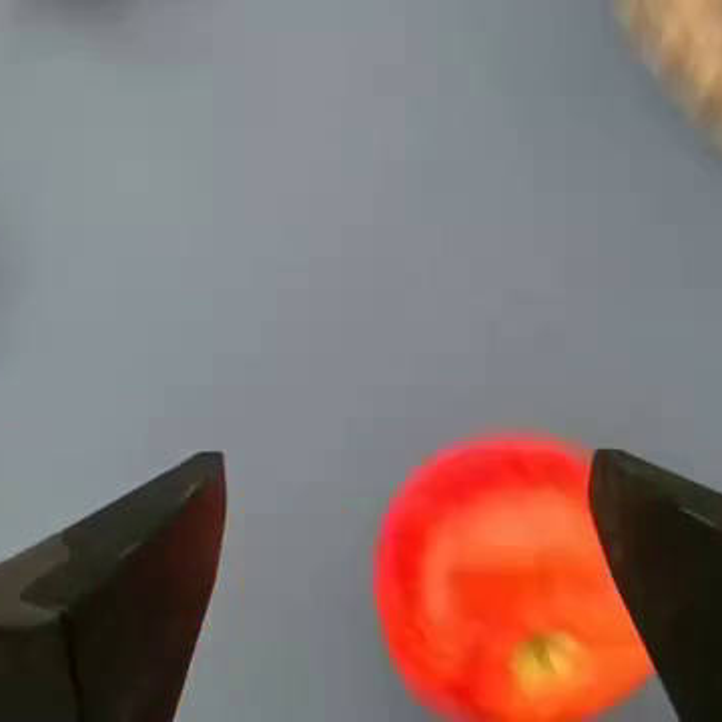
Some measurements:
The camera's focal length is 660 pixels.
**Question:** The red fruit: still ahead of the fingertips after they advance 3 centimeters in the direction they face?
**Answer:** yes

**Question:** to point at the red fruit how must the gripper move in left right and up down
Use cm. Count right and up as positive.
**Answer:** [3.8, -8.3]

